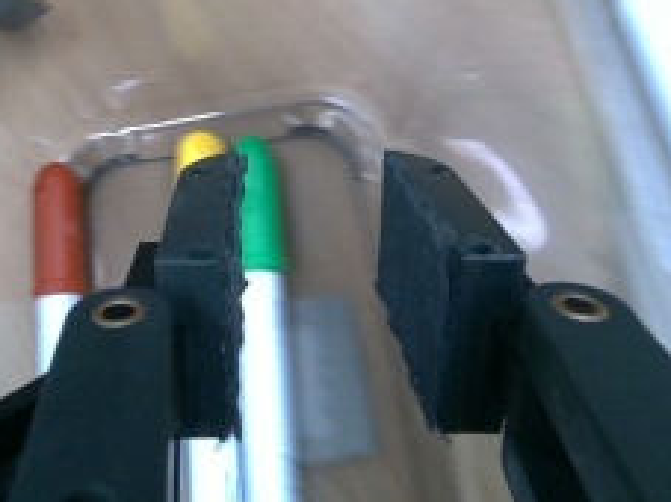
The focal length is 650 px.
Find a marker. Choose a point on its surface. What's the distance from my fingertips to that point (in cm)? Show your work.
Where the fingertips would meet: pixel (310, 197), depth: about 11.2 cm
Marker: pixel (63, 284), depth: about 20.9 cm
Forward = object depth - fingertip depth = 20.9 - 11.2 = 9.7 cm
Right of the fingertips: about -7.2 cm
Down from the fingertips: about 3.4 cm
Total distance = sqrt(forward^2 + right^2 + down^2) = sqrt(9.7^2 + (-7.2)^2 + 3.4^2) = 12.5 cm
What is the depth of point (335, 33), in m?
0.252
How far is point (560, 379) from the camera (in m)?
0.062
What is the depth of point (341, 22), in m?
0.253
